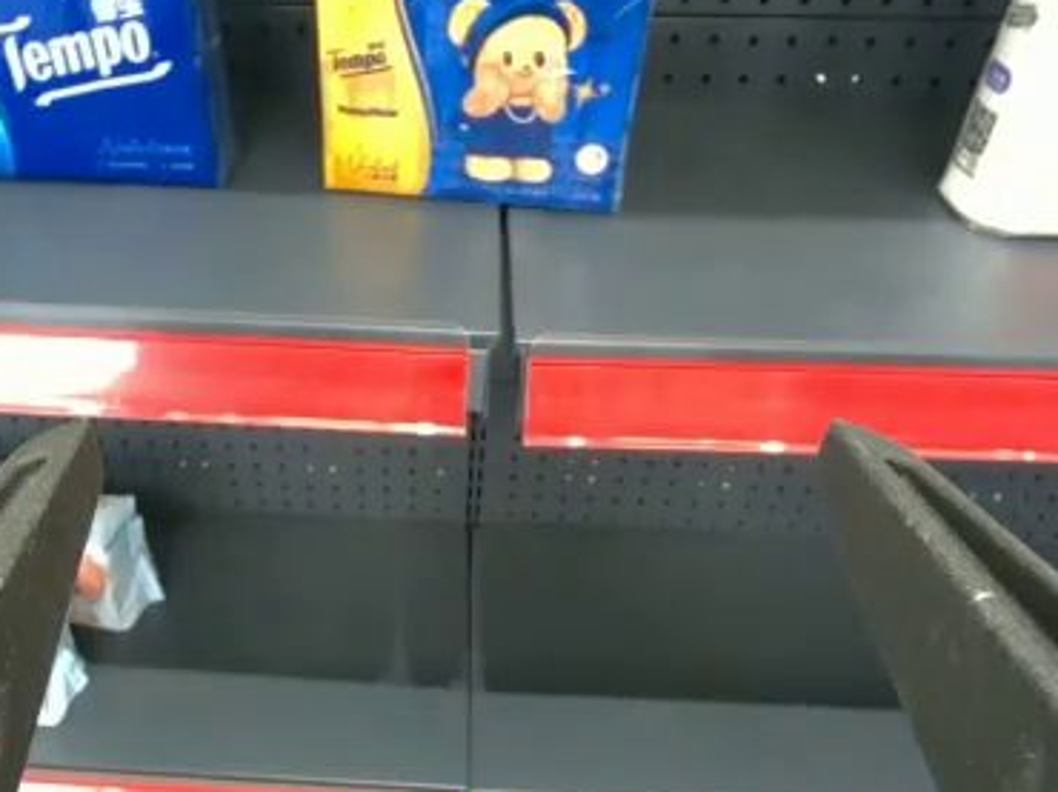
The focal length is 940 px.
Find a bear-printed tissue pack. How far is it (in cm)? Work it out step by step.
Position in the image: (481, 50)
Endpoints: (324, 85), (636, 85)
Apparent size = 636 - 324 = 312 px
Actual size ≈ 15.6 cm
Distance from the camera = focal length · actual size / apparent size = 940 · 15.6 / 312 = 47.0 cm
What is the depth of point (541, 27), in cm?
44.3
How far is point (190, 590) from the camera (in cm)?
84.9
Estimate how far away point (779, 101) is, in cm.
61.7
